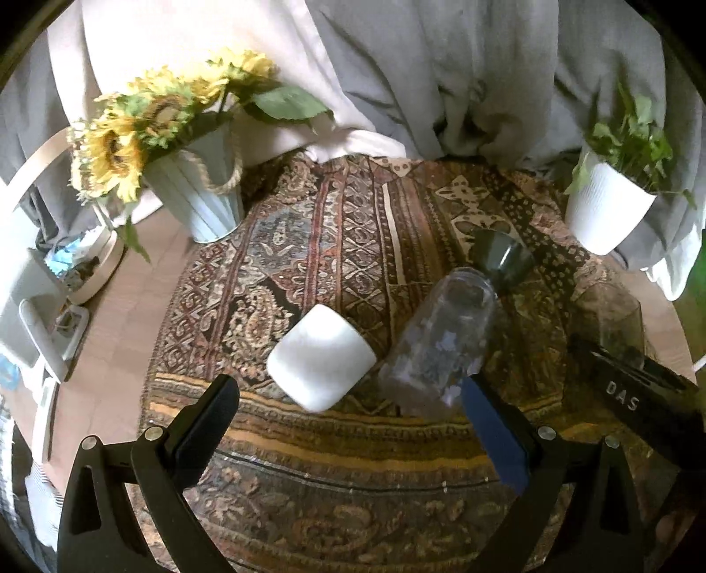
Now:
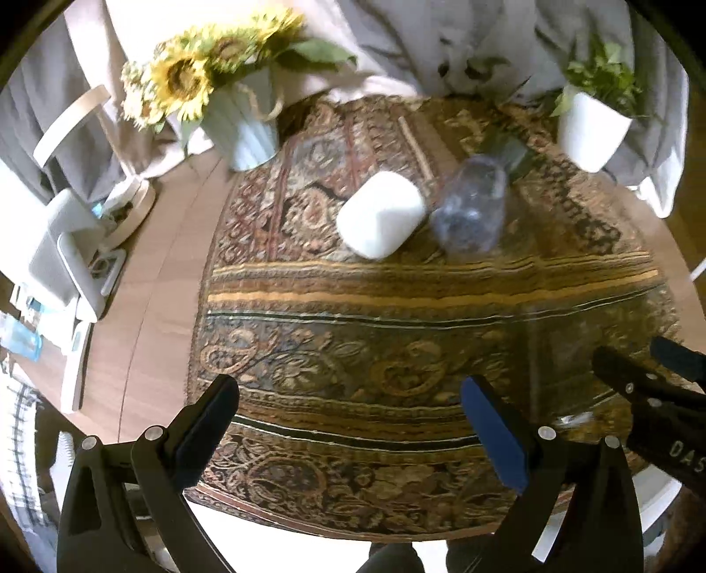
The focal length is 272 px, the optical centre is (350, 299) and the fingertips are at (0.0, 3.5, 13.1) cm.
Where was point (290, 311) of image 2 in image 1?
[221, 446]
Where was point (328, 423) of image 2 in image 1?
[253, 558]
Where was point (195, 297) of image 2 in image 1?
[139, 400]
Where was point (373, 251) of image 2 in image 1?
[308, 403]
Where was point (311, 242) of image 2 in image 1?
[248, 367]
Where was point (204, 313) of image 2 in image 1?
[147, 420]
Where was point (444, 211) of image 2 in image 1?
[394, 373]
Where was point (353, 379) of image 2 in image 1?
[276, 528]
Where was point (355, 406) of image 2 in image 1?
[278, 551]
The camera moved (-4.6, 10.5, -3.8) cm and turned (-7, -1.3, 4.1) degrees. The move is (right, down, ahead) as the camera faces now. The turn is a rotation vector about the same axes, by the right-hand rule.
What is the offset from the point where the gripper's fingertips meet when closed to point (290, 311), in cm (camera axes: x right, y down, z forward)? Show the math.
In image 1: (221, 446)
Lens distortion: too large to triangulate
Depth by eye ≈ 25.8 cm
Right of the camera = (x - centre x) · depth / focal length = (290 - 350) · 25.8 / 272 = -5.7 cm
Down from the camera = (y - centre y) · depth / focal length = (311 - 299) · 25.8 / 272 = 1.1 cm
From the fingertips = (right, down, depth) - fingertips = (-5.7, 1.1, 25.8) - (0.0, 3.5, 13.1) = (-5.7, -2.4, 12.7) cm
If I closed now, would that point be between the fingertips? no
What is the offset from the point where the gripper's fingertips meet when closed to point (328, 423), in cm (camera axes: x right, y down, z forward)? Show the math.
In image 1: (253, 558)
Lens distortion: too large to triangulate
Depth by eye ≈ 20.4 cm
Right of the camera ≈ -1.7 cm
Down from the camera ≈ 10.1 cm
From the fingertips = (right, down, depth) - fingertips = (-1.7, 10.1, 20.4) - (0.0, 3.5, 13.1) = (-1.7, 6.6, 7.3) cm
If I closed now, would that point be between the fingertips? no
